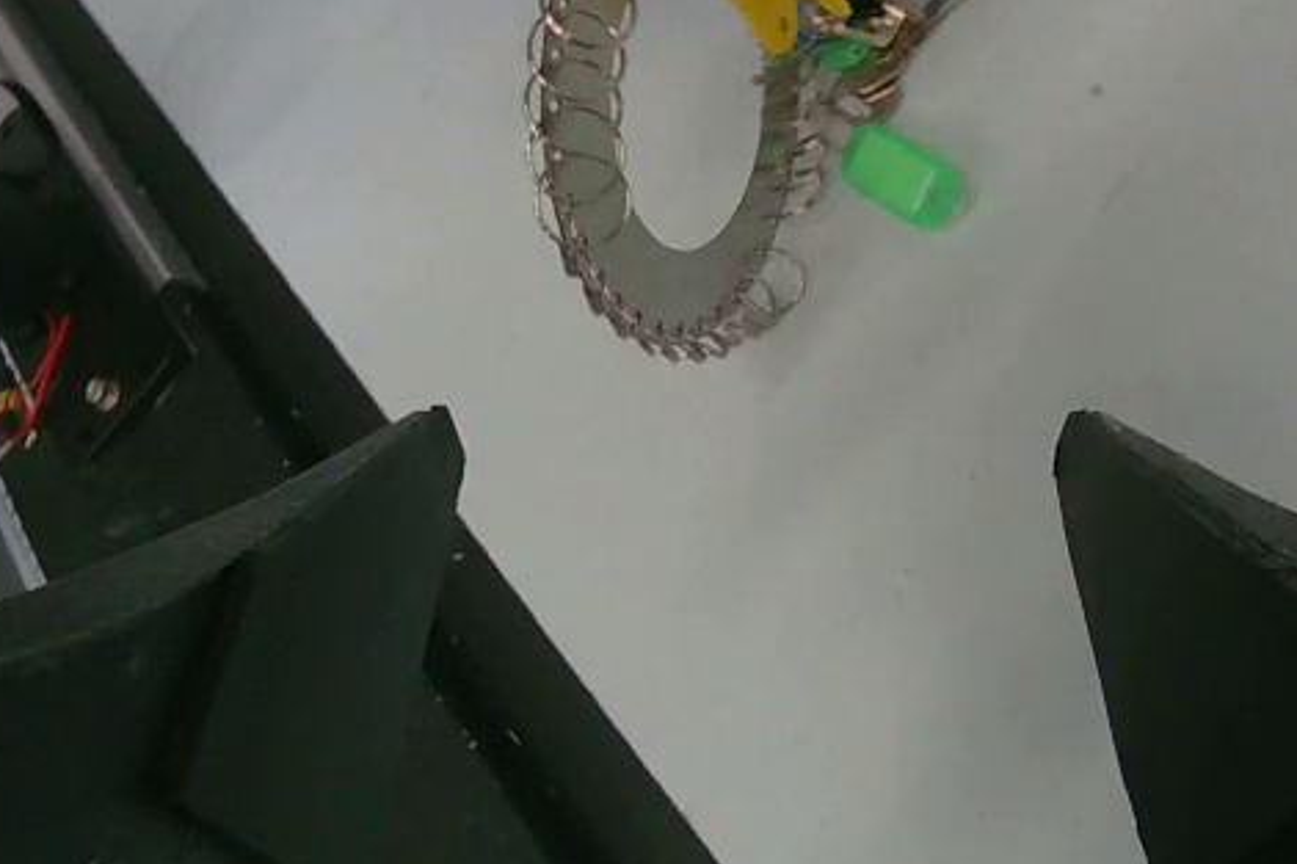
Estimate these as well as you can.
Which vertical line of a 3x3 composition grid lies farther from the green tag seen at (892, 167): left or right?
left

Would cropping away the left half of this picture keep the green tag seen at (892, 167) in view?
yes

